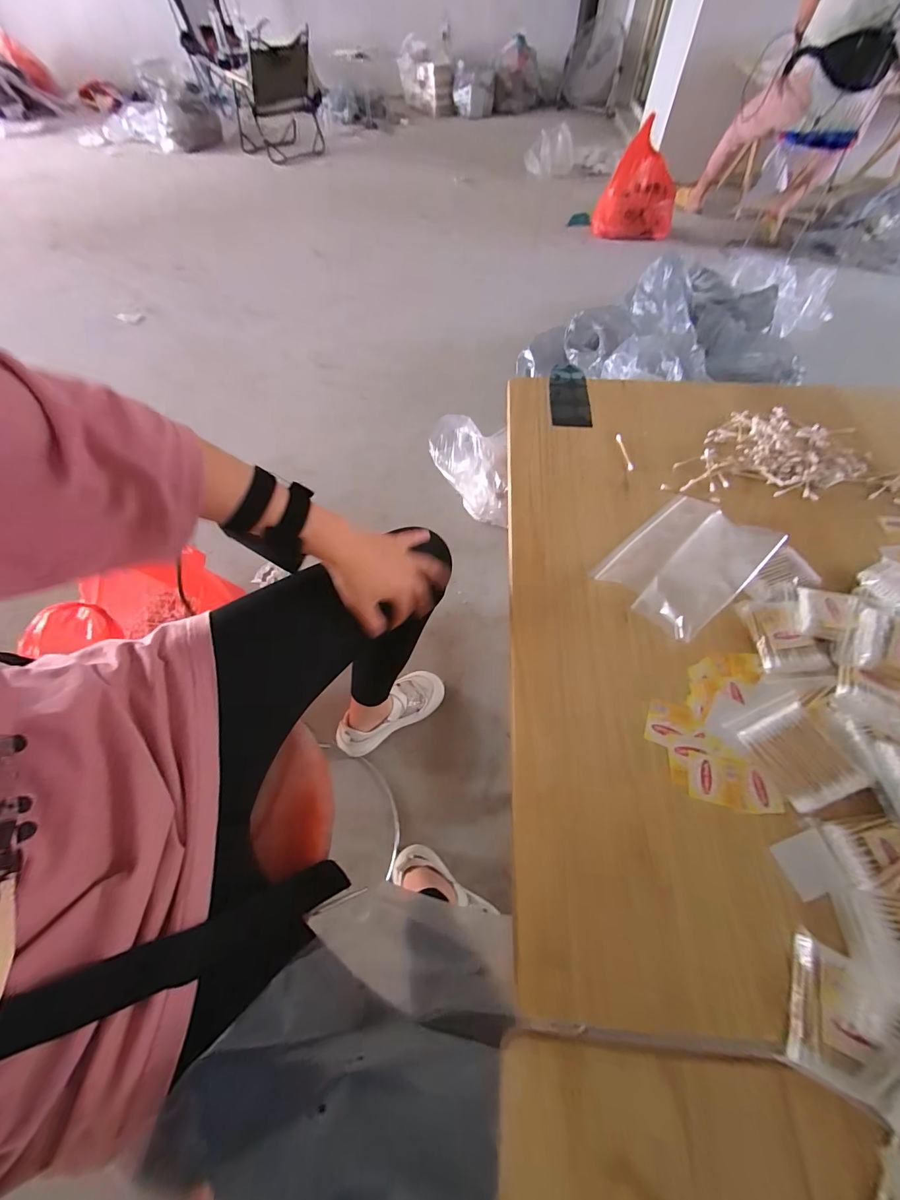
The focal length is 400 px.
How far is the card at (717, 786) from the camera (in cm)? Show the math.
Opposite edges: (714, 755), (714, 805)
True size ≈ 4.4 cm
Size in pixels = 805 - 755 = 50 px
Depth = focal length · true size / size in pixels = 400 · 4.4 / 50 = 35.2 cm
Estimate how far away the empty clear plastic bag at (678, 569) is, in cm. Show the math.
Opposite edges: (770, 530), (674, 640)
True size ≈ 16.9 cm
Size in pixels = √((770 - 674)² + (640 - 530)²) = 146 px
Depth = focal length · true size / size in pixels = 400 · 16.9 / 146 = 46.3 cm
